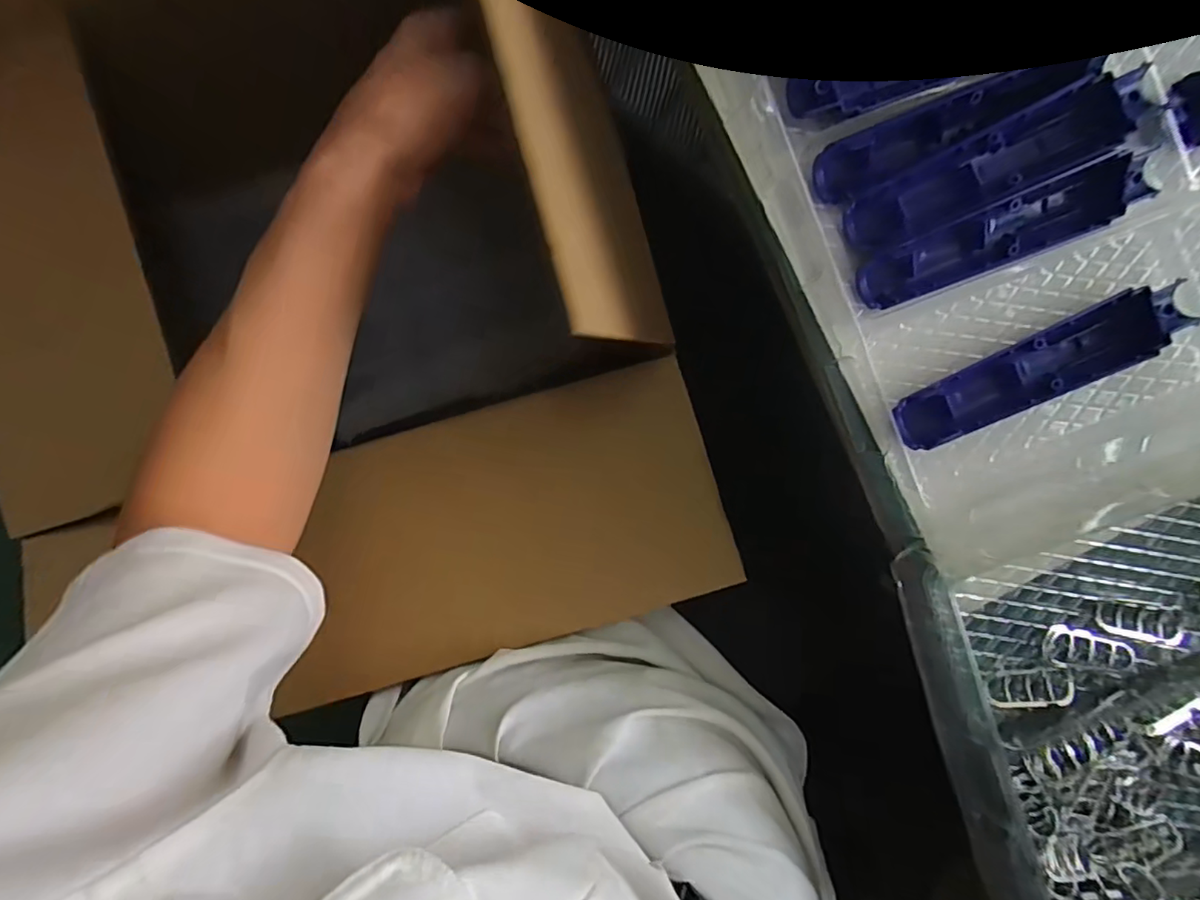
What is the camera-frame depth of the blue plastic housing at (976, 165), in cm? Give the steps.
Edge pixels: (842, 235), (1141, 97)
Physical size across the view ≈ 17.8 cm
Size in the image = √((1141 - 842)² + (235 - 97)²) = 329 px
Focal length ≈ 560 px
Distance = focal length × physical size / size in the image = 560 × 17.8 / 329 = 30.3 cm
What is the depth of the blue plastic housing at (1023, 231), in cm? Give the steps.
Edge pixels: (857, 295), (1143, 176)
Physical size across the view ≈ 17.0 cm
Size in the image = √((1143 - 857)² + (295 - 176)²) = 310 px
Distance = focal length × physical size / size in the image = 560 × 17.0 / 310 = 30.7 cm
